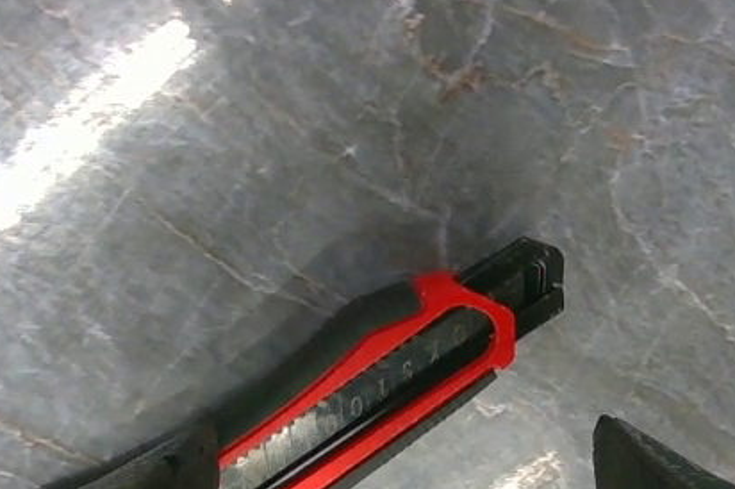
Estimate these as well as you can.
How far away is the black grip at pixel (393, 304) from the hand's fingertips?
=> 30 mm
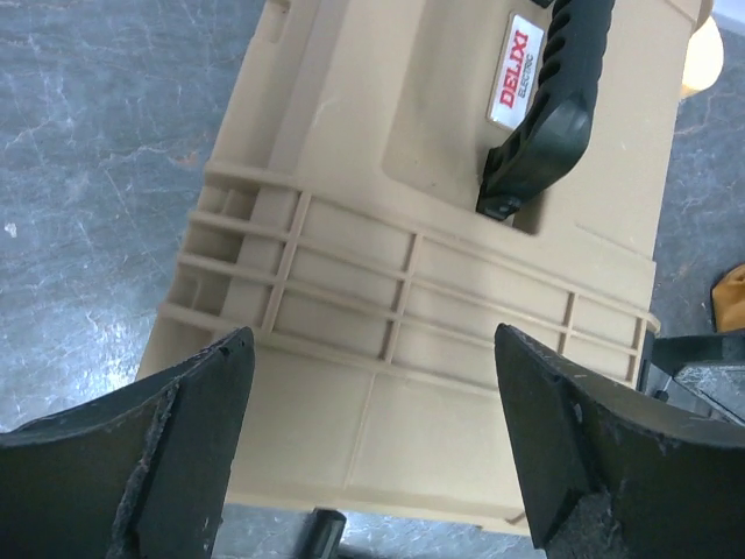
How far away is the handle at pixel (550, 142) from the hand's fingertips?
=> 95 mm
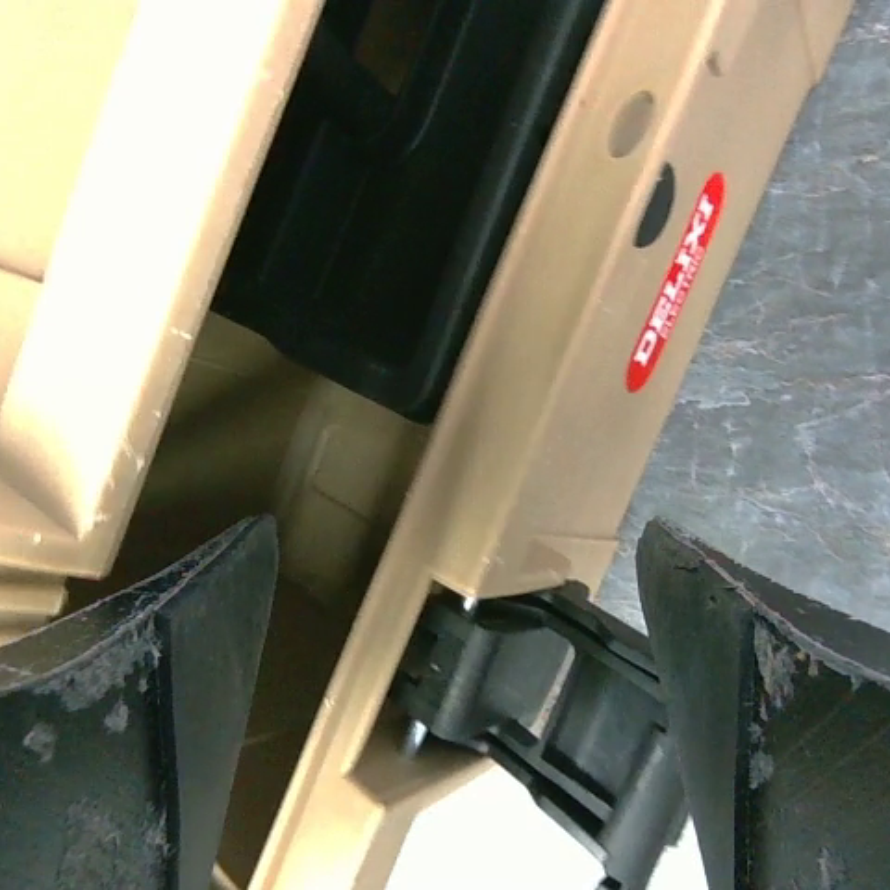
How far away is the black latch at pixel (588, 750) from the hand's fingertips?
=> 61 mm
